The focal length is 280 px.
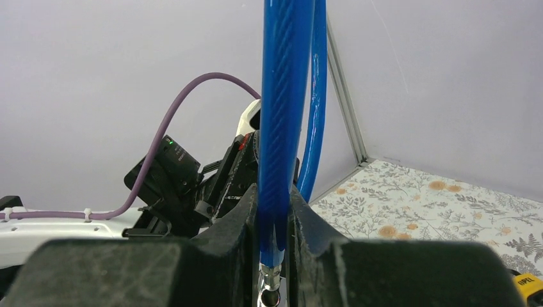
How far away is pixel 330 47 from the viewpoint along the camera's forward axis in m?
0.84

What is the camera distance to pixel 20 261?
32.4cm

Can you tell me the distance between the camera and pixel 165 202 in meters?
0.32

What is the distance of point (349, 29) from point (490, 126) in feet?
1.38

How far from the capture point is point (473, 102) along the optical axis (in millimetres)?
582

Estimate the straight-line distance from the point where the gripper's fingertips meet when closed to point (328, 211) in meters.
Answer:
0.67

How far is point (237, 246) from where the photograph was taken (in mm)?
70

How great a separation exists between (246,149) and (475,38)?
0.53m

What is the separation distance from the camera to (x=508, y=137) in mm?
561

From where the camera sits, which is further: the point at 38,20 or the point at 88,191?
the point at 88,191

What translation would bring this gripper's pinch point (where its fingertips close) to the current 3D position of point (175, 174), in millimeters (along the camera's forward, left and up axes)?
(165, 111, -2)

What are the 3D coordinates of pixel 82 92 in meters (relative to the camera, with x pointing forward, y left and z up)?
(0.595, 0.417, 0.140)

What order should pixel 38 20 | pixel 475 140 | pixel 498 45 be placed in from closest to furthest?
pixel 498 45 < pixel 38 20 < pixel 475 140

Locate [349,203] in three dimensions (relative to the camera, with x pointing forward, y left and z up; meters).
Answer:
(0.786, -0.213, -0.132)

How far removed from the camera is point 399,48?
661 mm

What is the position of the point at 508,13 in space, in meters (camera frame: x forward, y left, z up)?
(0.461, -0.394, 0.241)

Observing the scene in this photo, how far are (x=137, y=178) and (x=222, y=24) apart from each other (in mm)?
542

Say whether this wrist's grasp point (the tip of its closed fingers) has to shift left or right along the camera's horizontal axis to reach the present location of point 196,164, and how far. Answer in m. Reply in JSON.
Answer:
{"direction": "left", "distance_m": 0.093}

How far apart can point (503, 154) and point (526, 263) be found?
0.745ft

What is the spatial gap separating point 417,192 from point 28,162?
90.8 cm

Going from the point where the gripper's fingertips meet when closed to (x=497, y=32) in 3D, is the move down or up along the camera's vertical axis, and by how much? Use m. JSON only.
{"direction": "up", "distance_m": 0.239}

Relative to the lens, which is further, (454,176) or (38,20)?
(454,176)

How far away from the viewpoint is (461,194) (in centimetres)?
65.8

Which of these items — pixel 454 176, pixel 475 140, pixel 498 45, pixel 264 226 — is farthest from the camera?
pixel 454 176

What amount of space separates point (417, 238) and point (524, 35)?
0.42 m

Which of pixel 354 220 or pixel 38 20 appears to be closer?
pixel 38 20

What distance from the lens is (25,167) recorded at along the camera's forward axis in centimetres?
57.7
